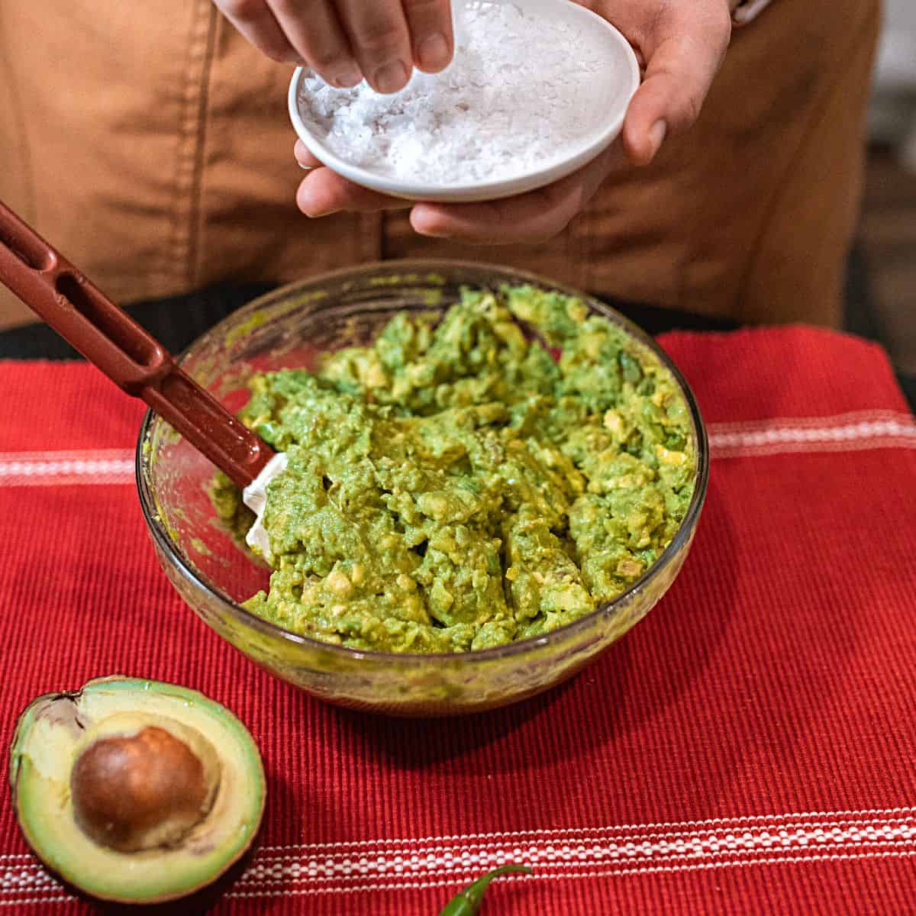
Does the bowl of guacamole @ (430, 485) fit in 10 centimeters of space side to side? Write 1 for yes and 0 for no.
0
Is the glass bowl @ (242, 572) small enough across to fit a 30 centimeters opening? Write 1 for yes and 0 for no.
1
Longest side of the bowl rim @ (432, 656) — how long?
20.4 centimeters
